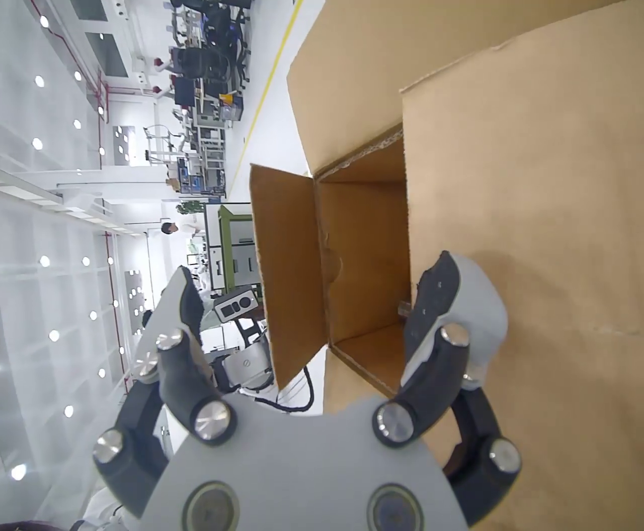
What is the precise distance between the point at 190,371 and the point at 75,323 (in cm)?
702.7

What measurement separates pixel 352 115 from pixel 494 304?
0.631 feet

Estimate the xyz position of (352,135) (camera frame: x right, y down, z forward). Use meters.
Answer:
(0.037, -0.111, 0.216)

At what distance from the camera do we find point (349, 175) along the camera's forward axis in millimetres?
293

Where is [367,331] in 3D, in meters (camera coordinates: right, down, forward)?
(0.082, 0.112, 0.354)

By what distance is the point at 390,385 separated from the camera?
231 mm

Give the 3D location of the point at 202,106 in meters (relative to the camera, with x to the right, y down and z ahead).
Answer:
(-1.876, -2.590, 4.034)

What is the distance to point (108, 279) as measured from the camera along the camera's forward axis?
6.238m

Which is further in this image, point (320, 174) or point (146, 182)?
point (146, 182)

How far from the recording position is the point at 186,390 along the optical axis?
6.5cm

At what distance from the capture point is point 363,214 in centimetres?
33.7

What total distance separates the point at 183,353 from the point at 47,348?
631.0 centimetres

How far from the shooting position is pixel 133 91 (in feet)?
19.132

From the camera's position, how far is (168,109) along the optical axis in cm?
570.4

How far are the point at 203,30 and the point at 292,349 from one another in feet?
15.420

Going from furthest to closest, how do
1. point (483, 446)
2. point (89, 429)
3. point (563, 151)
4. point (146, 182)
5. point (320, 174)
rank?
point (146, 182) > point (89, 429) > point (320, 174) > point (563, 151) > point (483, 446)

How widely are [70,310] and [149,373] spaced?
696.0cm

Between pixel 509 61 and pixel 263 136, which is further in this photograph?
pixel 263 136

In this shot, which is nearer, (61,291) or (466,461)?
(466,461)

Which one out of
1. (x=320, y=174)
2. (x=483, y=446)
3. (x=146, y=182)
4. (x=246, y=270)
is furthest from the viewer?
(x=146, y=182)

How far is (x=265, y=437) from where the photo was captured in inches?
2.15

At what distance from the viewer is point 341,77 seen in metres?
0.202

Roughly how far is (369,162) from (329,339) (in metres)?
0.231
